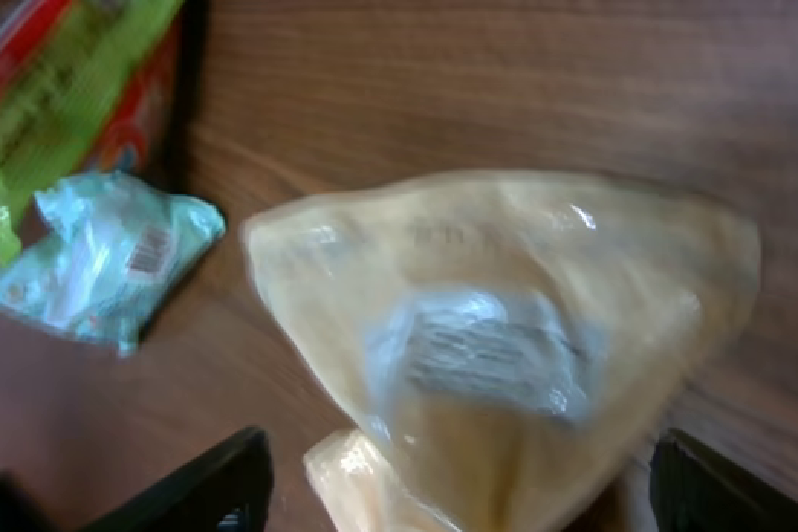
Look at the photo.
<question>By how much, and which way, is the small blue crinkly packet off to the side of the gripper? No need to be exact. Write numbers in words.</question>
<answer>seventeen centimetres to the left</answer>
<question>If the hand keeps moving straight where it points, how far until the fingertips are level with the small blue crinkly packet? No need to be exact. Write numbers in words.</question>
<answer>thirteen centimetres</answer>
